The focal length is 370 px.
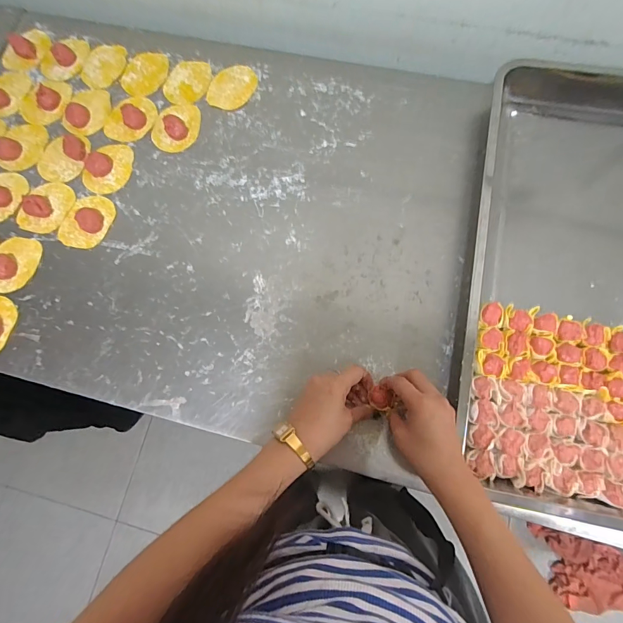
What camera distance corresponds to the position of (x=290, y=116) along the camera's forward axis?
58.8 centimetres

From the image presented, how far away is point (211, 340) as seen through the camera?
1.669 feet

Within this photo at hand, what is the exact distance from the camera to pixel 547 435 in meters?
0.43

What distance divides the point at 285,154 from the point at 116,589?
0.55 metres

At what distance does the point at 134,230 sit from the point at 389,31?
1.672 ft

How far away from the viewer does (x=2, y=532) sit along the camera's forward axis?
117.3 cm

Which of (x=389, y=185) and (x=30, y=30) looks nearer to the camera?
(x=389, y=185)

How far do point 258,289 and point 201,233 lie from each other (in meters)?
0.12

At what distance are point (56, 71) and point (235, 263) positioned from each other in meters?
0.46

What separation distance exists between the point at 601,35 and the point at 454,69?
0.19 metres

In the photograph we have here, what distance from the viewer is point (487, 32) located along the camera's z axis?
549mm

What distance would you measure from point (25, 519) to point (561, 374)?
1.54 metres

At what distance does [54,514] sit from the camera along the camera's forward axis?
1211mm

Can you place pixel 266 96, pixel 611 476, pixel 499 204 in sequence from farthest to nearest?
1. pixel 266 96
2. pixel 499 204
3. pixel 611 476

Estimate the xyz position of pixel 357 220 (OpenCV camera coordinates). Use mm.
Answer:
(66, -131, 537)

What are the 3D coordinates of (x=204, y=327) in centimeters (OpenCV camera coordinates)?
(-14.7, 2.1, 51.4)

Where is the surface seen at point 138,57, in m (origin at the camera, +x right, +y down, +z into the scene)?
(-0.288, -0.423, 0.622)

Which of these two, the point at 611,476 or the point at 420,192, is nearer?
the point at 611,476

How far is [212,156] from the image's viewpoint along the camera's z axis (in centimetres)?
57.6

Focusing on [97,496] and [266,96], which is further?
[97,496]

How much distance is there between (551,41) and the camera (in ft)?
1.75

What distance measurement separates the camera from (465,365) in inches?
17.30

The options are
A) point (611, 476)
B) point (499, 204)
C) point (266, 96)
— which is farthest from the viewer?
point (266, 96)
